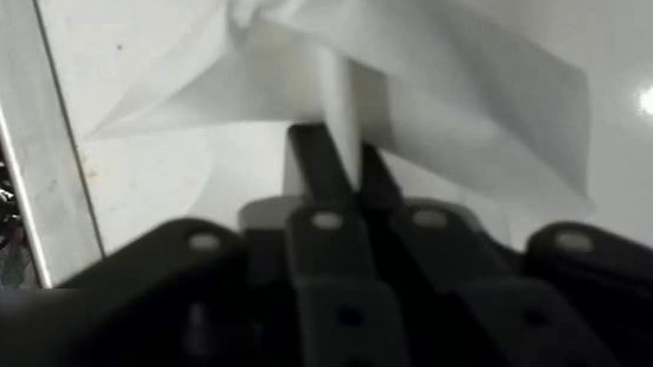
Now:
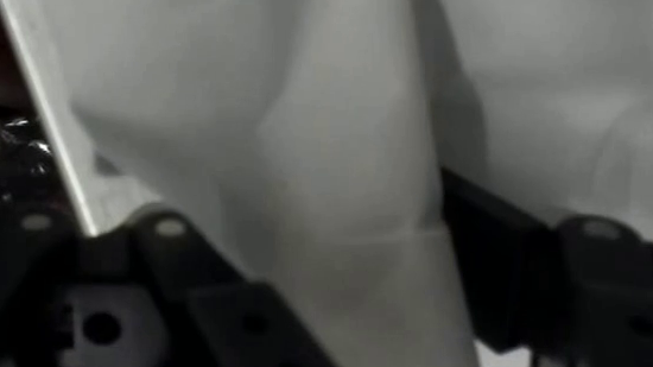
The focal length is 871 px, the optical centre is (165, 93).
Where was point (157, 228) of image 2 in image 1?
on the gripper
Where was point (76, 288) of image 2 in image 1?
on the gripper
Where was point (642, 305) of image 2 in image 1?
on the gripper
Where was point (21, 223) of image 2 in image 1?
on the gripper
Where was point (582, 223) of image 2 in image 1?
on the gripper
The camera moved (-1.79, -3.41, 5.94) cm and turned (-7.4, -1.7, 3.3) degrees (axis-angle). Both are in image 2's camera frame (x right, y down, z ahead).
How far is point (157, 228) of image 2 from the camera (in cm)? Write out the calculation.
In image 1: it moves with the camera, so can't triangulate
Depth ~ 12.4 cm
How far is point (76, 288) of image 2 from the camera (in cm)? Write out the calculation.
In image 1: it moves with the camera, so can't triangulate
Depth ~ 11.7 cm
